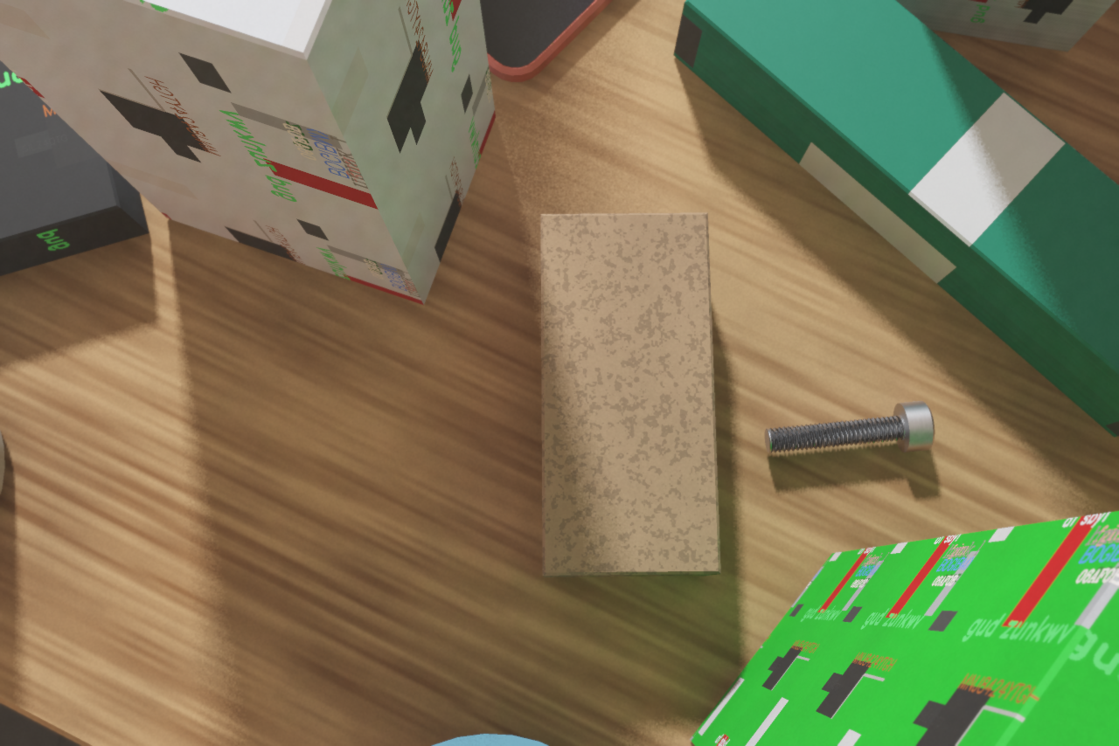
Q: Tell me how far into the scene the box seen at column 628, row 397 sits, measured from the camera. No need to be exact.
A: The depth is 32cm.
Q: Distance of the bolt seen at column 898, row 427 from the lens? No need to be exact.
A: Around 34cm.
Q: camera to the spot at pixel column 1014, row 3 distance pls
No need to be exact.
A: Estimated at 35cm.
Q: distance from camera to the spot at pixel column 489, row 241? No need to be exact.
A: The camera is 36cm from the spot at pixel column 489, row 241.
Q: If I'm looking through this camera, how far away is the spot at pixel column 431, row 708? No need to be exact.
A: 33cm.
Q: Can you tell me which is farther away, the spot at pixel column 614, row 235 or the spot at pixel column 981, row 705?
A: The spot at pixel column 614, row 235 is the farther one.
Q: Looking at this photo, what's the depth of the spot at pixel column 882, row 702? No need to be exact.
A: It's 20cm away.
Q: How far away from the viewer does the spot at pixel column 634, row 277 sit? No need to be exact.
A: It's roughly 32cm from the lens.
